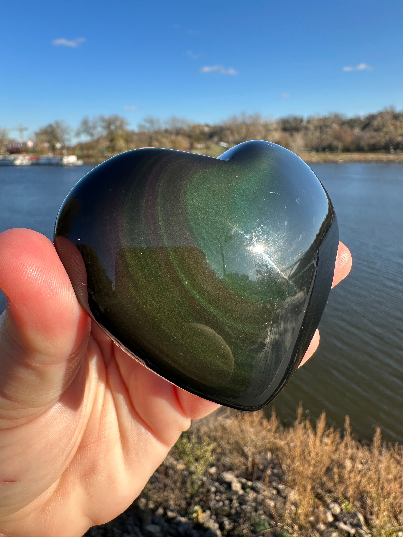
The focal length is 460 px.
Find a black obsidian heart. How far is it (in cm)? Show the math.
Pixel: (204, 263)
Opposite edges: (67, 196), (318, 321)
Size in the image = √((318 - 67)² + (321 - 196)²) = 280 px
Actual size ≈ 8.7 cm
Depth = focal length × actual size / size in the image = 460 × 8.7 / 280 = 14.3 cm
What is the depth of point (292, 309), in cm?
14.8
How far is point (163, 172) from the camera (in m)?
0.147
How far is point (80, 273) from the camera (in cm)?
13.9
